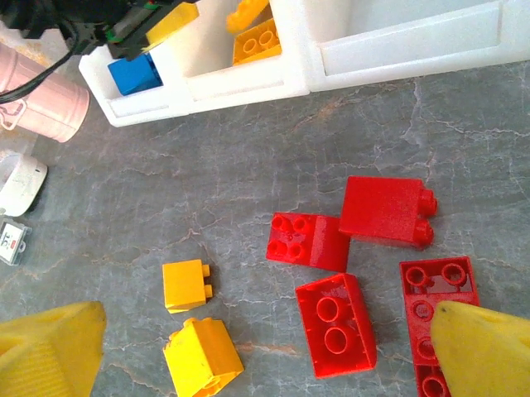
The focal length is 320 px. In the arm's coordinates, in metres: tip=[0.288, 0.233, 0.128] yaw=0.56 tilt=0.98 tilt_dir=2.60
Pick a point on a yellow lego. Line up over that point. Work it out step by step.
Yellow lego: pixel (203, 360)
Going straight down, the gripper lands at: (381, 319)
Gap right in the picture ≈ -0.102 m
Gap up in the picture ≈ -0.023 m
Picture right, in the arm's axes = (cos(yaw), sin(yaw)) = (cos(0.56), sin(0.56)) = (0.847, 0.531)
Picture up, in the arm's axes = (-sin(yaw), cos(yaw)) = (-0.531, 0.847)
Move = gap right × picture right + gap up × picture up = -0.102 × (0.847, 0.531) + (-0.023) × (-0.531, 0.847) = (-0.074, -0.074) m
Goal = tip + move = (0.288, 0.233) + (-0.074, -0.074) = (0.214, 0.159) m
Distance to move = √((-0.074)² + (-0.074)²) = 0.105 m
Lined up already (within 0.02 m)? 0.105 ≥ 0.02, so no
